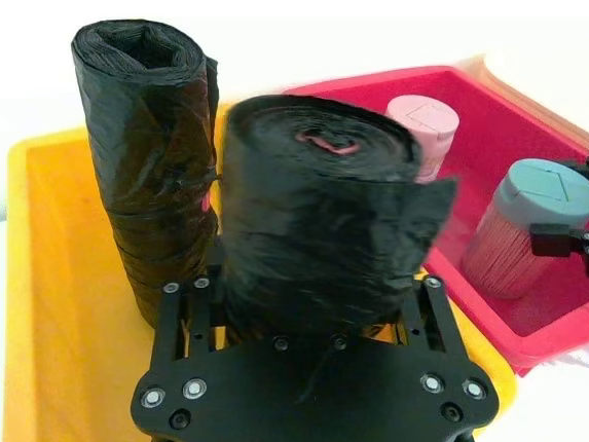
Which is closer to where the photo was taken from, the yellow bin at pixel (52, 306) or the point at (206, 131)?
the point at (206, 131)
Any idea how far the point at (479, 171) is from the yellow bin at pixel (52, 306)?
around 350 mm
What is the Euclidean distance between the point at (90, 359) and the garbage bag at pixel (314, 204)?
around 194 mm
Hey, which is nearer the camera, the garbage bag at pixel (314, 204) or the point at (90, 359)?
the garbage bag at pixel (314, 204)
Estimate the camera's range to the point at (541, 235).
around 213 mm
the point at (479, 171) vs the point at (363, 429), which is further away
the point at (479, 171)
